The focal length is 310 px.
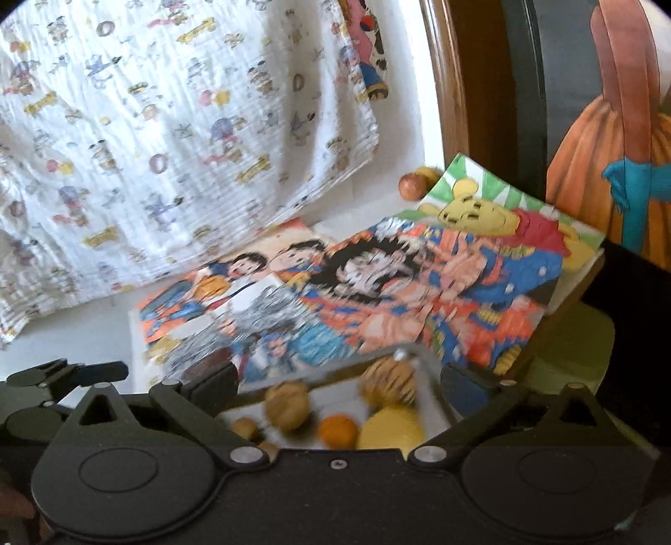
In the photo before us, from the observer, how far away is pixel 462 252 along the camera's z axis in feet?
1.450

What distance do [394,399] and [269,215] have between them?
44.1 cm

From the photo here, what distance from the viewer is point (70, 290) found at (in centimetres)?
43.9

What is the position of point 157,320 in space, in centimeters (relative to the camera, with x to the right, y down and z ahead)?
(-31.0, 5.2, 47.3)

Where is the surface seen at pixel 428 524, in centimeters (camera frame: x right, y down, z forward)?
(1.4, 3.7, 3.8)

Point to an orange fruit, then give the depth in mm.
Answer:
[338, 430], 249 mm

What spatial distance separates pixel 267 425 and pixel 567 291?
0.413 metres

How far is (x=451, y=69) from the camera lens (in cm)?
50.3

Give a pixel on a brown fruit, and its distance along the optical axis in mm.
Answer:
[287, 405], 269 mm

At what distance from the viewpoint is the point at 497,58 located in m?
0.520

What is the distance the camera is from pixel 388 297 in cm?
42.4

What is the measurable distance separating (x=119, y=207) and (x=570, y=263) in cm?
73.7

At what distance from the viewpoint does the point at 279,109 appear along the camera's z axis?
1.572ft

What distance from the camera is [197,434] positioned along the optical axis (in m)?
0.060

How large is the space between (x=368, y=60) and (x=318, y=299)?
51.3 centimetres

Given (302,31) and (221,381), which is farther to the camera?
(302,31)

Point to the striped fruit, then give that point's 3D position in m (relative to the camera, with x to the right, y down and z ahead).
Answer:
(390, 384), at (0.045, 0.082, 0.261)

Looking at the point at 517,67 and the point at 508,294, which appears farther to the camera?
the point at 517,67

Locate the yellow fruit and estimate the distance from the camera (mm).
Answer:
[390,430], 219 mm

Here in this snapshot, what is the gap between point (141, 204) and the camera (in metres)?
0.445

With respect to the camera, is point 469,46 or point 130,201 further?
point 469,46
